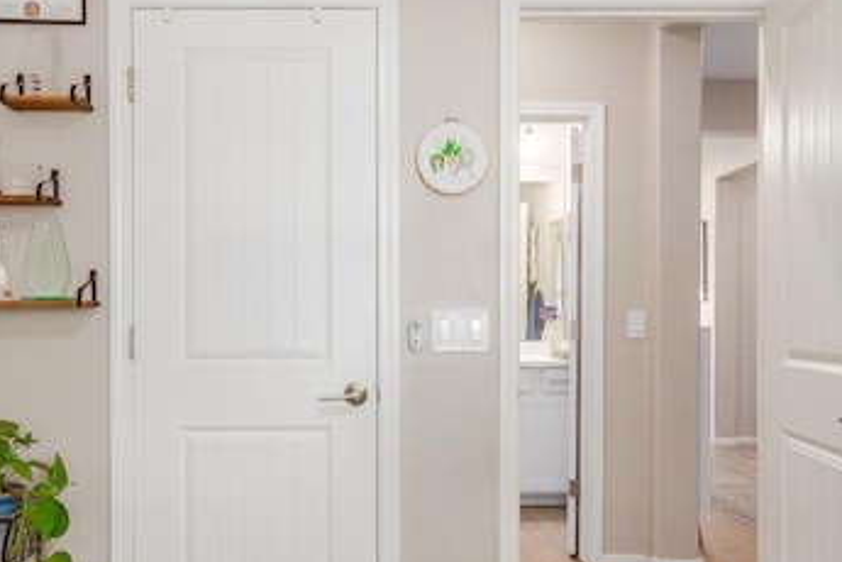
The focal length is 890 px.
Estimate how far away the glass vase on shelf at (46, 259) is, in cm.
253.9
